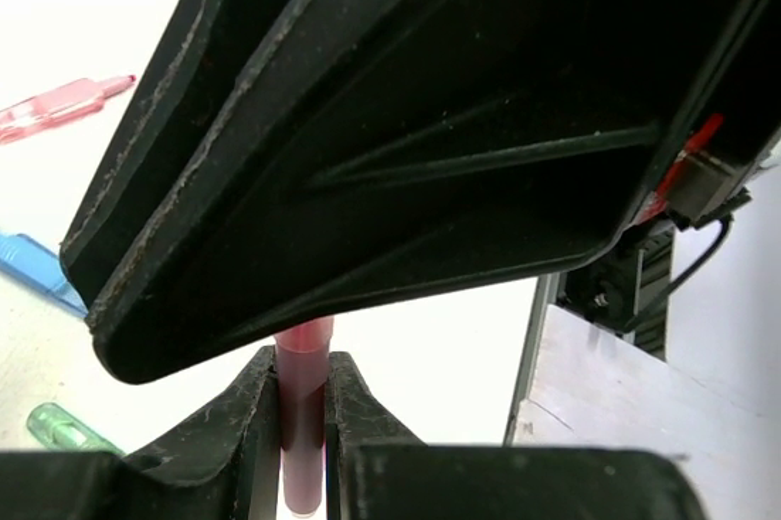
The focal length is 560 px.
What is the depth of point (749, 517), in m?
0.435
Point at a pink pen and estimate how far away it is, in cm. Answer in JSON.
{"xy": [71, 102], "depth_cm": 41.2}
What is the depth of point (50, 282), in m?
0.353
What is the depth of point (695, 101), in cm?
7.2
